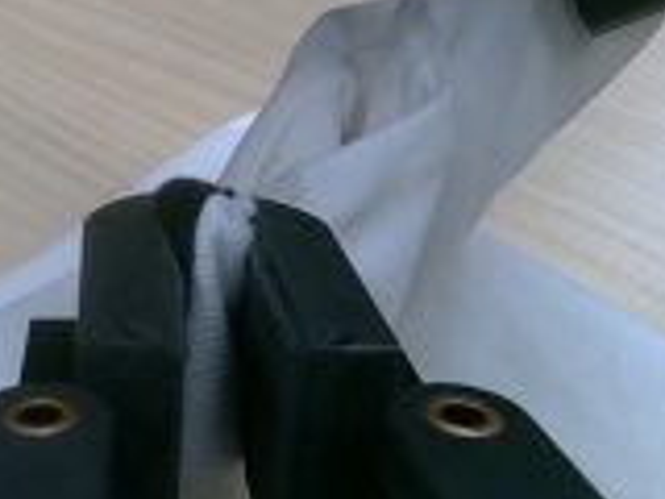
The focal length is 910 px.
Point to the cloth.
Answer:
(392, 130)

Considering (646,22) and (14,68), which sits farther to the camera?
(14,68)

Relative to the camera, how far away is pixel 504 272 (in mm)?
255

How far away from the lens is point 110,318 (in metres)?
0.078

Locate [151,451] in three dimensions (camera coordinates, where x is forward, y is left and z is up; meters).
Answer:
(0.076, 0.015, -0.017)

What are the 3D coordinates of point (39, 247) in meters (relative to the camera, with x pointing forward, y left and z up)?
(0.248, 0.083, 0.000)

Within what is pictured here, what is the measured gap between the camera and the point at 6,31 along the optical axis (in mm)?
313

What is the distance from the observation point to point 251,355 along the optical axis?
0.297 feet

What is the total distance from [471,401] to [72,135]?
0.228 meters

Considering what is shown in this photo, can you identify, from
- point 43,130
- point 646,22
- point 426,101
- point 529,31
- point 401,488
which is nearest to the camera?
point 401,488

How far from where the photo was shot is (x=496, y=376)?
0.754 ft

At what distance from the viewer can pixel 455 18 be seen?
15.2cm

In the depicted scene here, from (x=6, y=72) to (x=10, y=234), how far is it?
7.7cm

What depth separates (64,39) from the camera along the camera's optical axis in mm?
312

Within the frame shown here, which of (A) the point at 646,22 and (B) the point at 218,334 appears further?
(A) the point at 646,22

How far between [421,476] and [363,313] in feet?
0.059

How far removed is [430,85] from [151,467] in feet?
0.267

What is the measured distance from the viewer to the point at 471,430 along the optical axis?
0.074 metres
